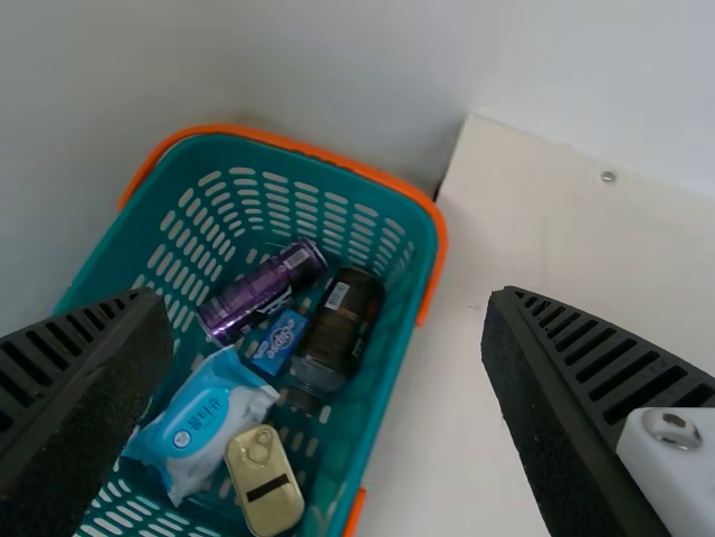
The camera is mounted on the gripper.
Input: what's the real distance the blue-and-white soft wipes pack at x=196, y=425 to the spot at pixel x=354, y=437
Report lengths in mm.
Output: 199 mm
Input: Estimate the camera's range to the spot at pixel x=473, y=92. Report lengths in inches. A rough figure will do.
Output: 18 in
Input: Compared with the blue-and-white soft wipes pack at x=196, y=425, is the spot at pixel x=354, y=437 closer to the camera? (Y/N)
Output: Y
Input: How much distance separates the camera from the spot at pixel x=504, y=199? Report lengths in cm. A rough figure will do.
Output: 46 cm
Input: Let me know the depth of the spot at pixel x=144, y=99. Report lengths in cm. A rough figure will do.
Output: 49 cm
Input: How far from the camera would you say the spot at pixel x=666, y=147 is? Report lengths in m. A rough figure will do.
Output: 0.44 m
